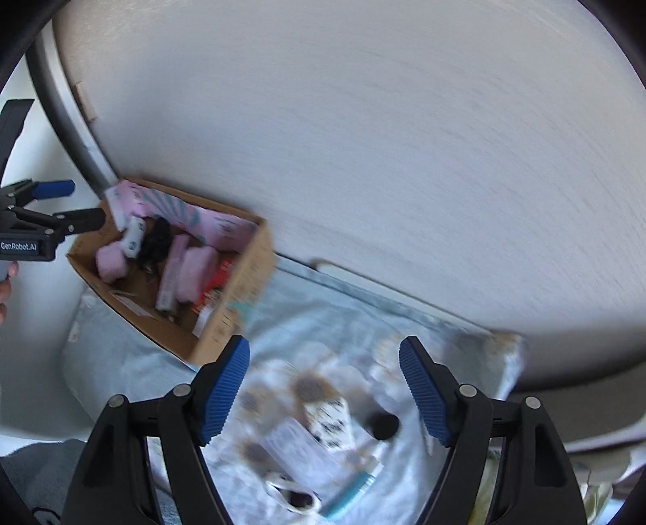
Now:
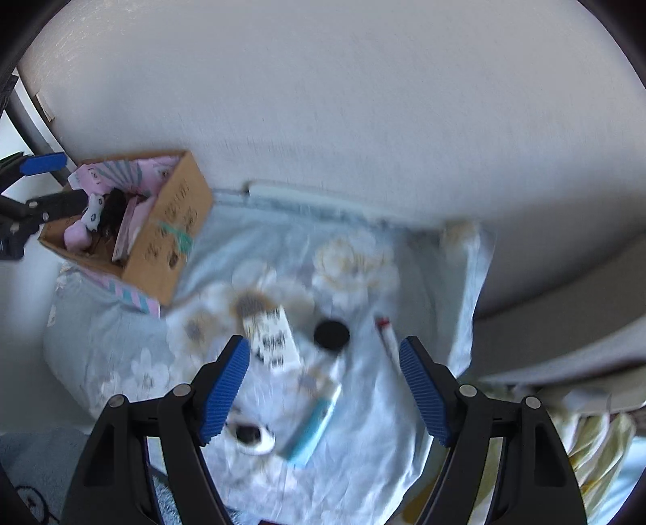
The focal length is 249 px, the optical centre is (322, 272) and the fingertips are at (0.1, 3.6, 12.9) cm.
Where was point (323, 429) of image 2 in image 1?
[359, 495]
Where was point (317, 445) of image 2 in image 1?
[352, 506]
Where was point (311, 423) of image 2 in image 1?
[351, 489]
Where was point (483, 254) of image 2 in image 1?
[518, 363]
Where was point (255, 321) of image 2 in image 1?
[317, 407]
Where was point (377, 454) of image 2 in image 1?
[397, 513]
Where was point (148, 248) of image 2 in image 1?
[215, 328]
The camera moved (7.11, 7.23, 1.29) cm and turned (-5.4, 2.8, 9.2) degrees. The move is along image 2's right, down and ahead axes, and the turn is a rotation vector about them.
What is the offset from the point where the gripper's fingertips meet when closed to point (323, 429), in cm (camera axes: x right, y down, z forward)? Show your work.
Same point in image 1: (359, 495)
Lens distortion: too large to triangulate
Estimated depth ≈ 21.1 cm
Right of the camera ≈ 0.1 cm
Down from the camera ≈ 15.6 cm
From the fingertips = (right, down, depth) - fingertips = (0.1, 15.6, 21.1) - (0.1, 3.6, 12.9) = (0.0, 12.0, 8.2) cm
Between the fingers? no
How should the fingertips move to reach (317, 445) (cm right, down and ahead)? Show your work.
Same point in image 1: (352, 506)
Lens distortion: too large to triangulate
Estimated depth ≈ 20.5 cm
Right of the camera ≈ -0.4 cm
Down from the camera ≈ 17.3 cm
From the fingertips = (right, down, depth) - fingertips = (-0.4, 17.3, 20.5) - (0.1, 3.6, 12.9) = (-0.5, 13.7, 7.6) cm
Between the fingers? no
